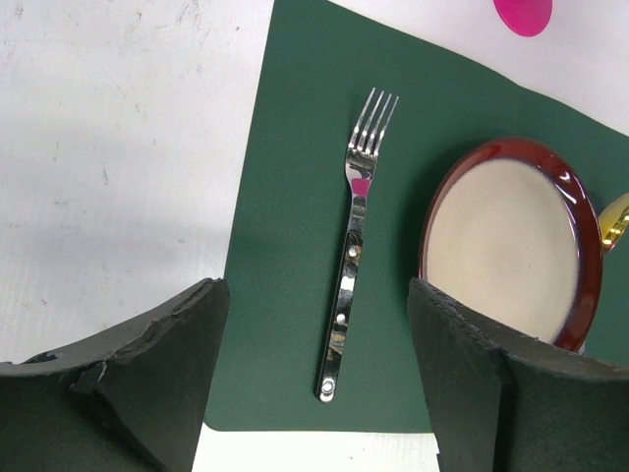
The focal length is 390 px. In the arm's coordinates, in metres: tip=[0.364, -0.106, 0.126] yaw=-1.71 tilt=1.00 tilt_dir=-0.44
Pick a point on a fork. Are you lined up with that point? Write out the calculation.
Fork: at (361, 157)
Going straight down, the gripper lands at: (249, 277)
Offset right in the picture ≈ 0.077 m
Offset up in the picture ≈ 0.084 m
Picture right, in the arm's axes = (cos(yaw), sin(yaw)) = (cos(-1.71), sin(-1.71)) = (-0.139, -0.990)
Picture up, in the arm's axes = (-sin(yaw), cos(yaw)) = (0.990, -0.139)
Move = offset right * picture right + offset up * picture up = 0.077 * (-0.139, -0.990) + 0.084 * (0.990, -0.139) = (0.072, -0.088) m
Goal = tip + move = (0.364, -0.106) + (0.072, -0.088) = (0.436, -0.194) m
Length of the move = sqrt(0.072^2 + (-0.088)^2) = 0.114 m
Lined up (within 0.02 m)? 0.114 >= 0.02, so no
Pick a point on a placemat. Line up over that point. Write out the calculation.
Placemat: at (326, 56)
Going straight down, the gripper lands at: (249, 277)
Offset right in the picture ≈ 0.050 m
Offset up in the picture ≈ 0.152 m
Picture right, in the arm's axes = (cos(yaw), sin(yaw)) = (cos(-1.71), sin(-1.71)) = (-0.139, -0.990)
Picture up, in the arm's axes = (-sin(yaw), cos(yaw)) = (0.990, -0.139)
Move = offset right * picture right + offset up * picture up = 0.050 * (-0.139, -0.990) + 0.152 * (0.990, -0.139) = (0.144, -0.071) m
Goal = tip + move = (0.364, -0.106) + (0.144, -0.071) = (0.508, -0.177) m
Length of the move = sqrt(0.144^2 + (-0.071)^2) = 0.161 m
Lined up before moving (within 0.02 m)? 0.161 >= 0.02, so no
